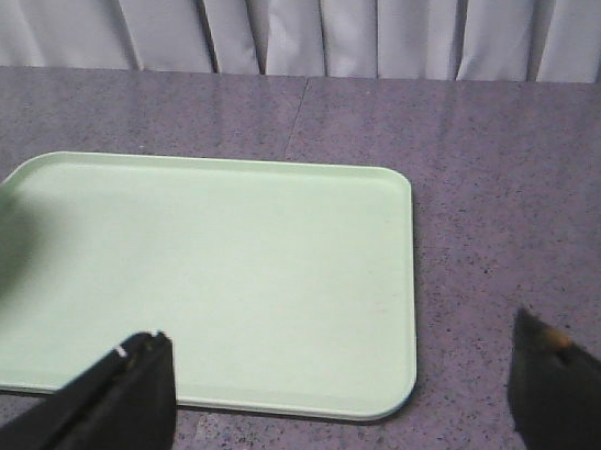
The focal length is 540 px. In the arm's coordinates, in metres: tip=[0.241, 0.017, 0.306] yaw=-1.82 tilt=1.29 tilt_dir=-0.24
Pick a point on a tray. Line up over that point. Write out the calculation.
Tray: at (273, 267)
Spot straight below the gripper: below the image
Offset right in the image: about -0.056 m
Offset up in the image: about 0.242 m
Image right, in the arm's axes = (cos(yaw), sin(yaw)) = (cos(-1.82), sin(-1.82)) = (-0.247, -0.969)
Image up, in the arm's axes = (-sin(yaw), cos(yaw)) = (0.969, -0.247)
Move = offset right * image right + offset up * image up = -0.056 * (-0.247, -0.969) + 0.242 * (0.969, -0.247) = (0.248, -0.006) m
Goal = tip + move = (0.241, 0.017) + (0.248, -0.006) = (0.489, 0.011) m
Length of the move = sqrt(0.248^2 + (-0.006)^2) = 0.248 m
Lined up before the move (within 0.02 m)? 0.248 >= 0.02, so no
